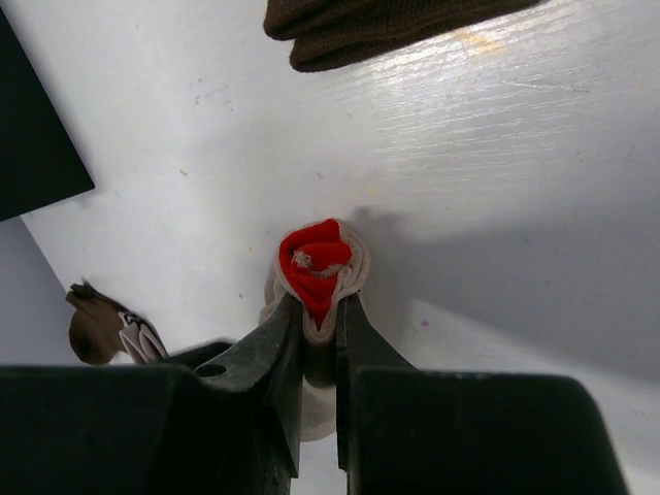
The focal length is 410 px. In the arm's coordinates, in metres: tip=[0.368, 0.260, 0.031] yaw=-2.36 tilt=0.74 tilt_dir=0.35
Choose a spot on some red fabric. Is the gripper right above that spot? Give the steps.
Red fabric: pixel (315, 248)
Spot straight below the gripper: (357, 270)
Offset right in the picture ~ 0.003 m
Offset up in the picture ~ 0.025 m
Picture right, in the arm's axes = (cos(yaw), sin(yaw)) = (cos(-2.36), sin(-2.36)) = (-0.710, -0.704)
Picture up, in the arm's axes = (-sin(yaw), cos(yaw)) = (0.704, -0.710)
Move = offset right * picture right + offset up * picture up = 0.003 * (-0.710, -0.704) + 0.025 * (0.704, -0.710) = (0.015, -0.020) m
New position = tip + move = (0.368, 0.260) + (0.015, -0.020) = (0.383, 0.240) m
Length of the move = sqrt(0.015**2 + (-0.020)**2) = 0.025 m
Lined up (within 0.02 m)? 0.025 >= 0.02, so no
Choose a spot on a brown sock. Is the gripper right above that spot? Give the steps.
Brown sock: pixel (337, 33)
Spot straight below the gripper: (357, 270)
Offset right in the picture ~ 0.003 m
Offset up in the picture ~ 0.086 m
Picture right, in the arm's axes = (cos(yaw), sin(yaw)) = (cos(-2.36), sin(-2.36)) = (-0.710, -0.704)
Picture up, in the arm's axes = (-sin(yaw), cos(yaw)) = (0.704, -0.710)
Move = offset right * picture right + offset up * picture up = 0.003 * (-0.710, -0.704) + 0.086 * (0.704, -0.710) = (0.058, -0.063) m
New position = tip + move = (0.368, 0.260) + (0.058, -0.063) = (0.426, 0.197) m
Length of the move = sqrt(0.058**2 + (-0.063)**2) = 0.086 m
Lined up (within 0.02 m)? 0.086 >= 0.02, so no
